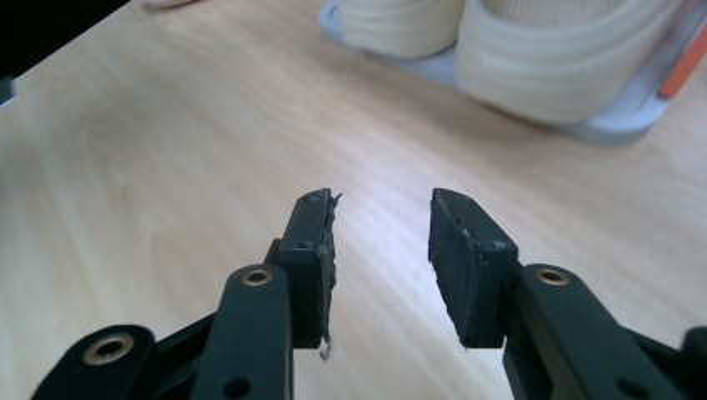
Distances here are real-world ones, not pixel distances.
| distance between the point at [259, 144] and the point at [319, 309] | 0.193 m |
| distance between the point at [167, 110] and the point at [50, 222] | 0.117 m |
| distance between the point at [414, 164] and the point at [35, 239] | 0.272 m |
